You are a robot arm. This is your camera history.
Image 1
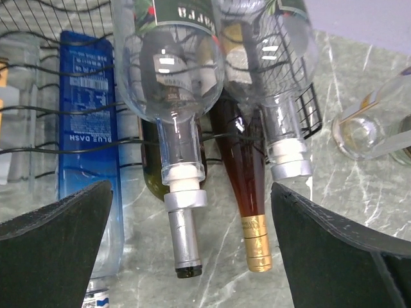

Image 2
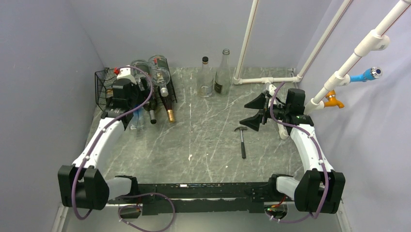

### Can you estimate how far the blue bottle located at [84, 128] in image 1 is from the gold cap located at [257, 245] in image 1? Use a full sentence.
Between the gold cap located at [257, 245] in image 1 and the blue bottle located at [84, 128] in image 1, the distance is 0.230 m.

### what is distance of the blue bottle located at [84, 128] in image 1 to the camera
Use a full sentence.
The camera depth at the blue bottle located at [84, 128] in image 1 is 0.289 m.

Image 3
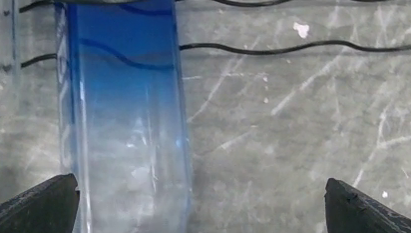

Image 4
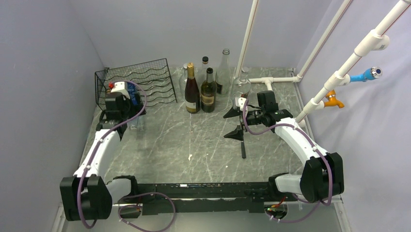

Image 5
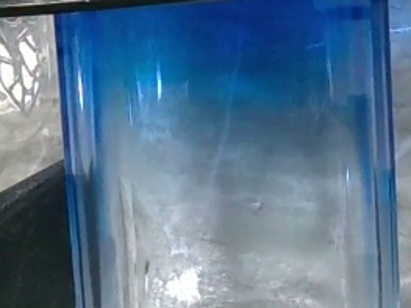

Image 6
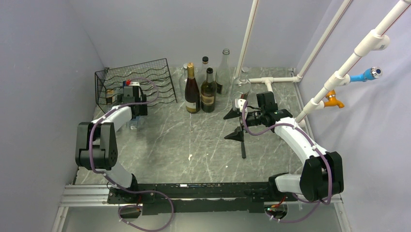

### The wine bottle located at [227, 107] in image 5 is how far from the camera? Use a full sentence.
The camera depth at the wine bottle located at [227, 107] in image 5 is 0.119 m.

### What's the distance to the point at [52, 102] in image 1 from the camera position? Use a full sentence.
The distance from the camera to the point at [52, 102] in image 1 is 0.363 m.

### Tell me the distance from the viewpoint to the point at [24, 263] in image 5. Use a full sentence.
The distance from the camera to the point at [24, 263] in image 5 comes out to 0.117 m.

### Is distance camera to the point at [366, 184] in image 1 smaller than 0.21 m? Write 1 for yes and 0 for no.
0

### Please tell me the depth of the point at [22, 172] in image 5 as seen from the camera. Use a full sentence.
From where the picture was taken, the point at [22, 172] in image 5 is about 0.227 m away.

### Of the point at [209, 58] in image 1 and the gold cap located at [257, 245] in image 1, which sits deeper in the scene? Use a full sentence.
Of the two, the point at [209, 58] in image 1 and the gold cap located at [257, 245] in image 1, the farther is the gold cap located at [257, 245] in image 1.

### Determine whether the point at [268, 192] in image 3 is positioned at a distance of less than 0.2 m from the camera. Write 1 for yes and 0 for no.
0

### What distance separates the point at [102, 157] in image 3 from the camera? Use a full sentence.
The point at [102, 157] in image 3 lies at roughly 0.210 m from the camera.

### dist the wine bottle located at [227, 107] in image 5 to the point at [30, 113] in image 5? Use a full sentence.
The direct distance between the wine bottle located at [227, 107] in image 5 and the point at [30, 113] in image 5 works out to 0.115 m.

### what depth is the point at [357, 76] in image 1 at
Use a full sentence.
From the lens, the point at [357, 76] in image 1 is about 0.492 m away.

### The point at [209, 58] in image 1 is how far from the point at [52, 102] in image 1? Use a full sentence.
Measured point to point, the point at [52, 102] in image 1 and the point at [209, 58] in image 1 are 0.250 m apart.

